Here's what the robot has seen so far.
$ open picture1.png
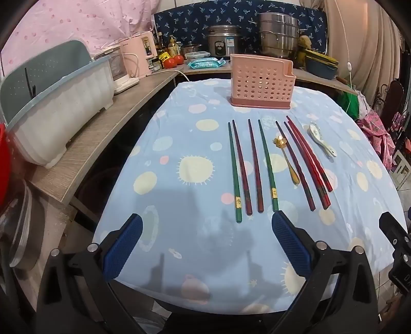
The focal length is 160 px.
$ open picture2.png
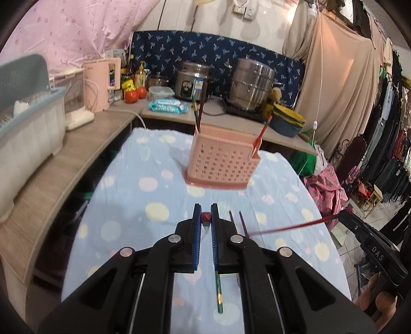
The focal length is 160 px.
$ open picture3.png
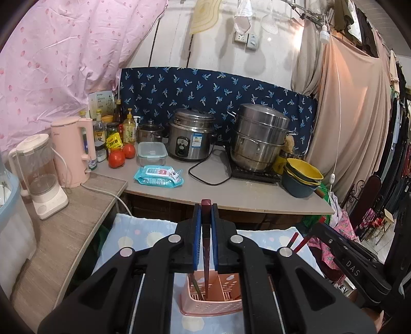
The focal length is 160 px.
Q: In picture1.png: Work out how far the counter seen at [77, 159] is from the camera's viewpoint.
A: 264 millimeters
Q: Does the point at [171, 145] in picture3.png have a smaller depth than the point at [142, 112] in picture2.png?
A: no
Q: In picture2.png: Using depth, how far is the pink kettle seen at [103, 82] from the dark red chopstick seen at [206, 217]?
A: 723 millimeters
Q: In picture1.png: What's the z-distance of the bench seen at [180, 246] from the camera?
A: 188 millimeters
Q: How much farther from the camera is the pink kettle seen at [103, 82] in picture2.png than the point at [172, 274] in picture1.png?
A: 349 millimeters
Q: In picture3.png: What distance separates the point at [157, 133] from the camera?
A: 943 millimeters
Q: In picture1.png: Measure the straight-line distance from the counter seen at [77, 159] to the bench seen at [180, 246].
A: 288 millimeters
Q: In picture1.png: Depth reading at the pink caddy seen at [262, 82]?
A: 358 millimeters
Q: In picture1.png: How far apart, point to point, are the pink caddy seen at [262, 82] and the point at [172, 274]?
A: 452 millimeters
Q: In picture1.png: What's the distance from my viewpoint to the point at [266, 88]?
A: 372 millimeters
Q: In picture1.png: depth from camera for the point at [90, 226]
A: 324 millimeters
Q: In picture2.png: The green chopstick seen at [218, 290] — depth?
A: 217 millimeters
